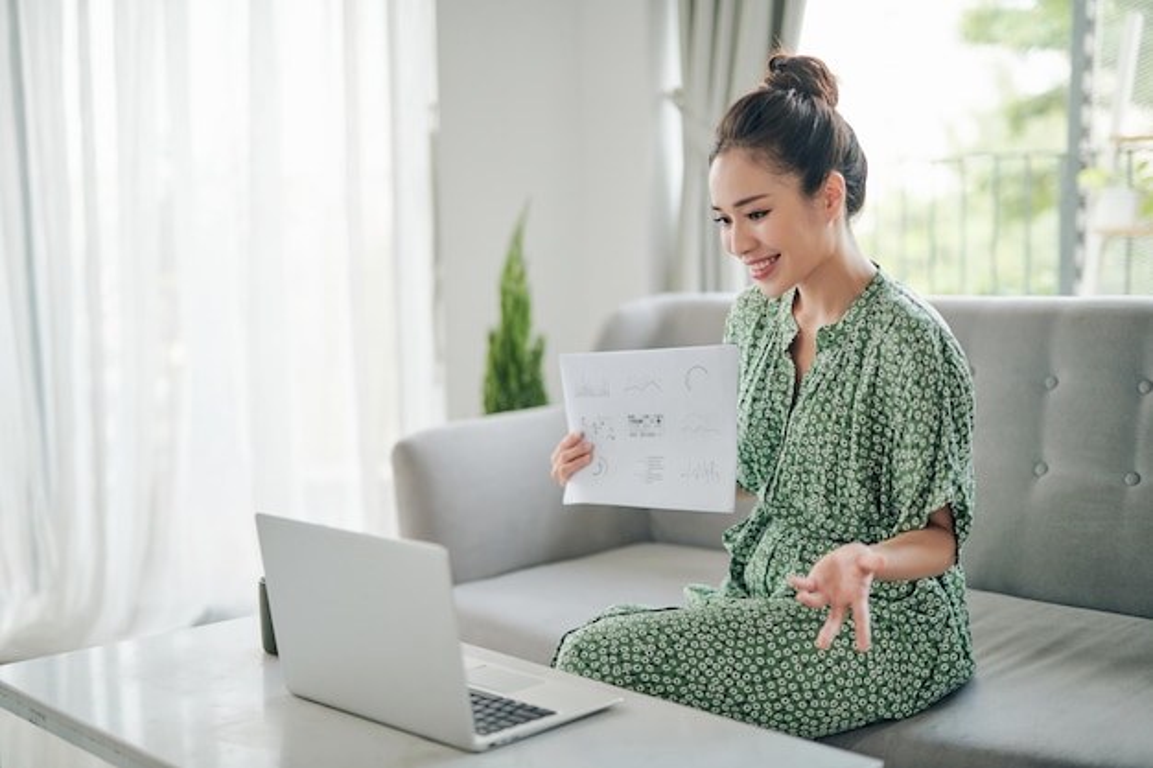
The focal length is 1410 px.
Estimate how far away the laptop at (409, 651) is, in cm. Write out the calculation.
Endpoints: (264, 584), (620, 701)
Physical size ≈ 39.0 cm
Apparent size = √((620 - 264)² + (701 - 584)²) = 375 px
Distance from the camera = focal length × physical size / apparent size = 1410 × 39.0 / 375 = 146.6 cm
